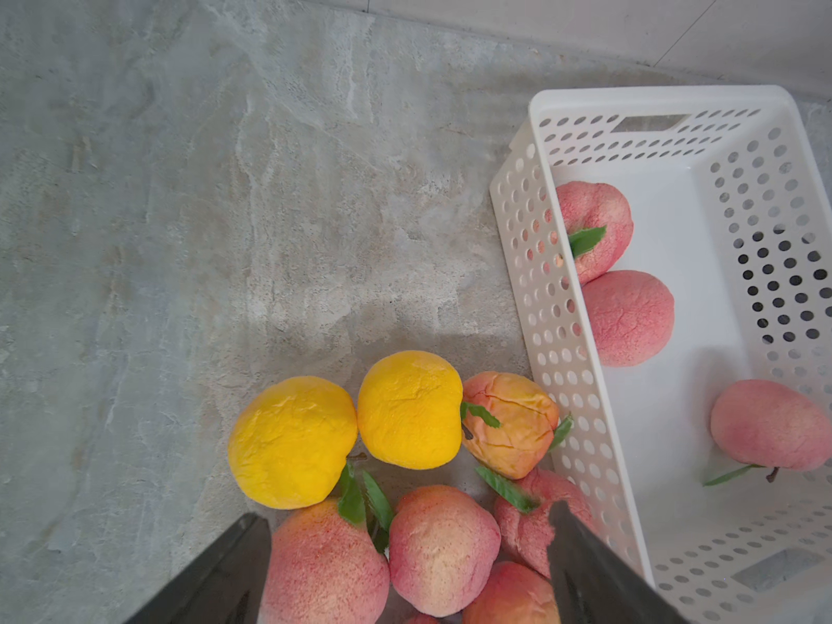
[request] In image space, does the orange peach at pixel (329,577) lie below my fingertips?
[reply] yes
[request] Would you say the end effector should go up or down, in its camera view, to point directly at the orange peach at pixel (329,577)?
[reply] down
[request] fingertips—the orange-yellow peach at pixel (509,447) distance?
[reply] 143 millimeters
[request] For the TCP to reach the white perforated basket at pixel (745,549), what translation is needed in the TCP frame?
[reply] right by 241 millimeters / down by 162 millimeters / forward by 93 millimeters
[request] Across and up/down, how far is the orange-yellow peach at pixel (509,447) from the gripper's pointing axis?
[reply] right by 61 millimeters / down by 78 millimeters
